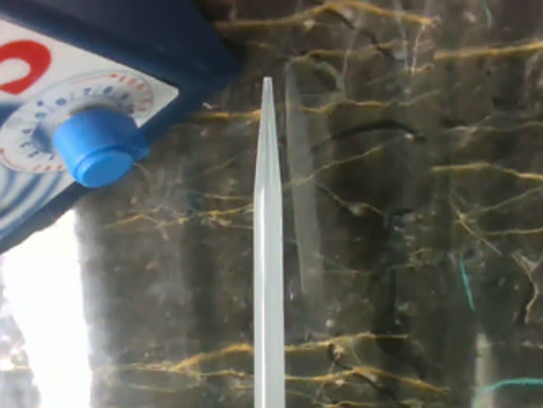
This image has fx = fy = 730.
Input: How wide is the small blue knob from the gripper's point of view? In centimetres, please.
Output: 2.4 cm
Input: camera to the dial distance pls
In centimetres, please.
Output: 21.6 cm
Input: Estimate the real-world distance between the dial at pixel (x=116, y=88) and the small blue knob at pixel (x=98, y=141). In centimetres, please.
Output: 1.7 cm
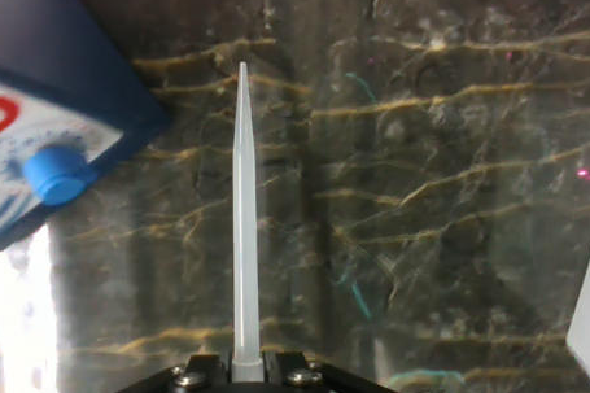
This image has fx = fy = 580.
Input: camera to the small blue knob distance pls
In centimetres, please.
Output: 22.9 cm
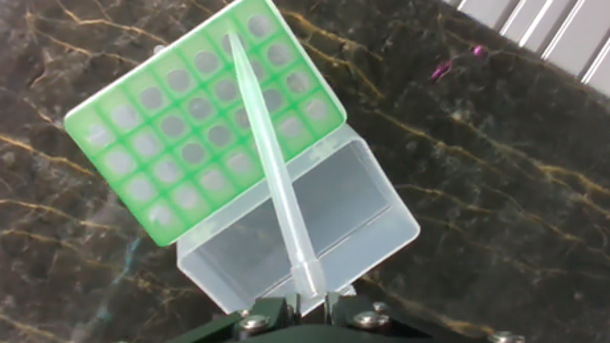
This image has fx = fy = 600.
Input: camera to the grid distance pls
In centimetres, please.
Output: 31.0 cm
